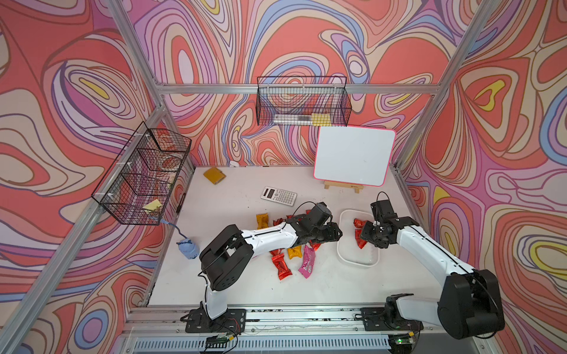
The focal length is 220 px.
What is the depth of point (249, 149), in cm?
118.5
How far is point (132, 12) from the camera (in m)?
0.72
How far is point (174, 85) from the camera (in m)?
0.91
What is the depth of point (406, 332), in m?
0.73
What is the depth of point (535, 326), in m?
0.58
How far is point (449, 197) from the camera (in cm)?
88.5
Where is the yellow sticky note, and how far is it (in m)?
(155, 203), 0.734 m
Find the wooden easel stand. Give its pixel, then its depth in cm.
(357, 187), 106.6 cm
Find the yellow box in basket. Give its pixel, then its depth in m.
(318, 119), 0.836 m
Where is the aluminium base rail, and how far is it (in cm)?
(317, 329), 74.1 cm
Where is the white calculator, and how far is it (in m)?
(285, 197), 1.073 m
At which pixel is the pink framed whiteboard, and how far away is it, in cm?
(348, 154), 103.2 cm
